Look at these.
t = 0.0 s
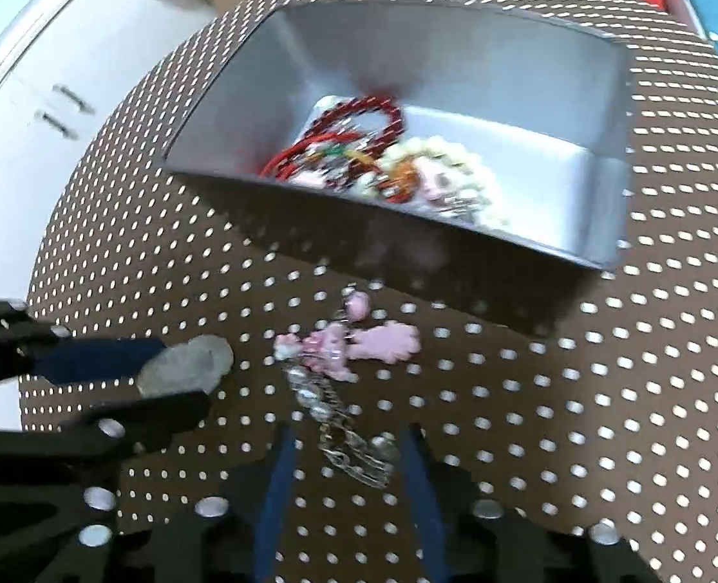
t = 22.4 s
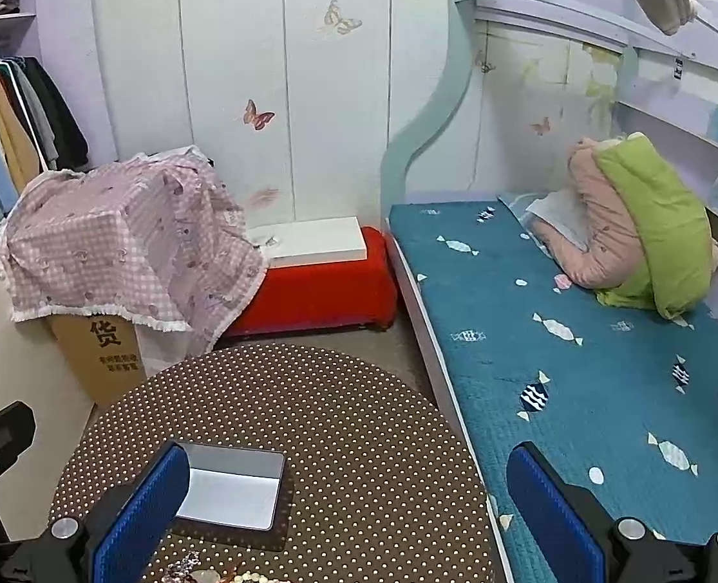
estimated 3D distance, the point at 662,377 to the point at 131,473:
1.225 m
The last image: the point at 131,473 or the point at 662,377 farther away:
the point at 662,377
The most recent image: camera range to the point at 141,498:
0.073 m
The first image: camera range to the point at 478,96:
0.157 m
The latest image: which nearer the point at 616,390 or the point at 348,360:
the point at 348,360
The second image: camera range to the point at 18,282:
0.815 m
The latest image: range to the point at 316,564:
0.330 m
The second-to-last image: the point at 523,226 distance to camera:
0.145 m
